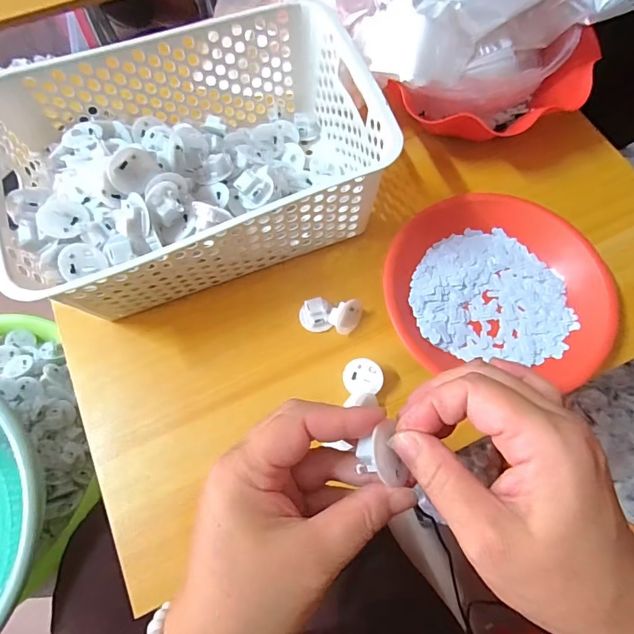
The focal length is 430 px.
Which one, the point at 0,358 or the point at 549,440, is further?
the point at 0,358

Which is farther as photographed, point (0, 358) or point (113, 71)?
point (0, 358)

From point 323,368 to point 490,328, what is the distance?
155 millimetres

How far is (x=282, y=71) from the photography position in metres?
0.437

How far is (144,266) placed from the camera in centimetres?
31.4

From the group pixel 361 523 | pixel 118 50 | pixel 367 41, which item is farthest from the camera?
pixel 367 41

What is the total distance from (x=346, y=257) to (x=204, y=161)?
0.155 m

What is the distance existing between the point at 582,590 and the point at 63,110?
0.489m

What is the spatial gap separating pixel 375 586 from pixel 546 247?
1.085 ft

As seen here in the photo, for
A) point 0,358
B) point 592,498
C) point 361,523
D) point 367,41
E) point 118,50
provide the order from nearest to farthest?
point 592,498, point 361,523, point 118,50, point 367,41, point 0,358

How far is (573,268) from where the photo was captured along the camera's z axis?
396mm

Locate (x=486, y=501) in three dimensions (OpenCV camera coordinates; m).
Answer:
(0.071, 0.077, 0.181)

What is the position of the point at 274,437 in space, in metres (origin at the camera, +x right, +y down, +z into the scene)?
(-0.020, 0.057, 0.202)

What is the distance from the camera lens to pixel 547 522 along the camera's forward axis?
0.546 feet

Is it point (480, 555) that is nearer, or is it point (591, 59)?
point (480, 555)

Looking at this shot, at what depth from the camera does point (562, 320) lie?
15.29 inches

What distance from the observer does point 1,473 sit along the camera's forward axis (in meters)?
0.389

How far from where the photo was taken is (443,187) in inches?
17.47

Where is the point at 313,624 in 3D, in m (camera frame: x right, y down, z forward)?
(-0.002, 0.224, 0.314)

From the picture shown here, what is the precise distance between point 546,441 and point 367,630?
0.234 metres

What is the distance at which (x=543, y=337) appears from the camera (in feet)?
1.262

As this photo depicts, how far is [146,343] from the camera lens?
38.9cm

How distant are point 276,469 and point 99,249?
0.212 m
